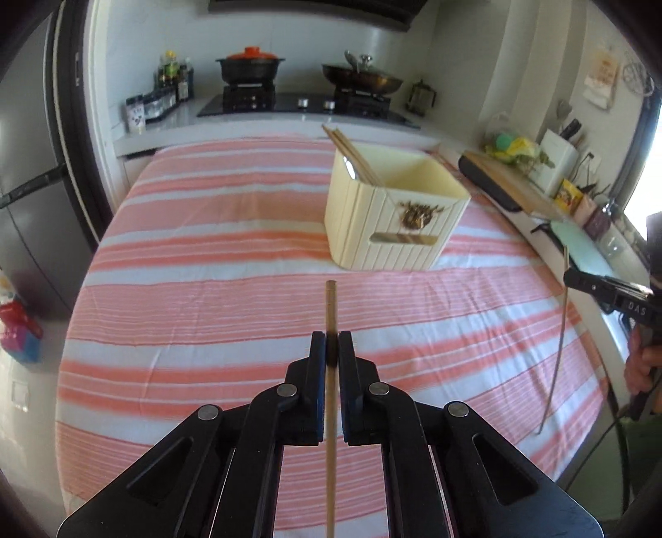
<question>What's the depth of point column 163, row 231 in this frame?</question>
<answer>Approximately 0.322 metres</answer>
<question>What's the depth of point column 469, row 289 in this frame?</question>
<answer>Approximately 0.343 metres</answer>
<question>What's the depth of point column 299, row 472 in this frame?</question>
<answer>Approximately 0.167 metres</answer>
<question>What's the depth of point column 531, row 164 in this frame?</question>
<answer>Approximately 0.697 metres</answer>
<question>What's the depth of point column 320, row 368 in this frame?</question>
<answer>Approximately 0.090 metres</answer>
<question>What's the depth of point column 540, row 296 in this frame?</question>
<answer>Approximately 0.362 metres</answer>
